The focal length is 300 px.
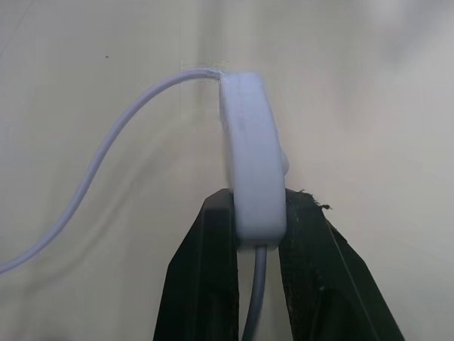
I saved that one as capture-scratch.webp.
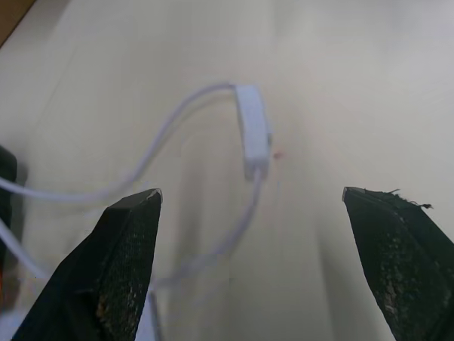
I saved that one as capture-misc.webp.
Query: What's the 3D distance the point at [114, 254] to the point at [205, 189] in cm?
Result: 12.4 centimetres
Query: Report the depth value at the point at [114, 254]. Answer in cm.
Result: 6.5 centimetres
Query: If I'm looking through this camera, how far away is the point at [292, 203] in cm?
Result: 16.5 centimetres
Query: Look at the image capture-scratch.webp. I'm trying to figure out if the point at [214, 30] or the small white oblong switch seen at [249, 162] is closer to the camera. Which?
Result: the small white oblong switch seen at [249, 162]
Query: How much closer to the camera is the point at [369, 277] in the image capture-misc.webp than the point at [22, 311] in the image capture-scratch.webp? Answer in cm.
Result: 6.6 centimetres
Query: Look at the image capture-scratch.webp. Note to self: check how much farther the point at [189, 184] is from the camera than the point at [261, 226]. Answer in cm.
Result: 8.1 centimetres
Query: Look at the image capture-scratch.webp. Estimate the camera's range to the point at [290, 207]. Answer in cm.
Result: 7.5 centimetres
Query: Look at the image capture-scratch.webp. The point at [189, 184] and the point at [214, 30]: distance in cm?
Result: 11.2 centimetres
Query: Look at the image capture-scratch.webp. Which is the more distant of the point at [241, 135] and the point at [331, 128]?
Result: the point at [331, 128]
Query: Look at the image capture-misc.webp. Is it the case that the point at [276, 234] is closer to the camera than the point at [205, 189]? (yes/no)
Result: yes
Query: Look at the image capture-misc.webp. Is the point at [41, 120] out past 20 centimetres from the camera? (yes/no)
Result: yes
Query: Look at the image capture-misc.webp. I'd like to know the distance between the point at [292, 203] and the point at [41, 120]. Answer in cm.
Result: 25.0 centimetres
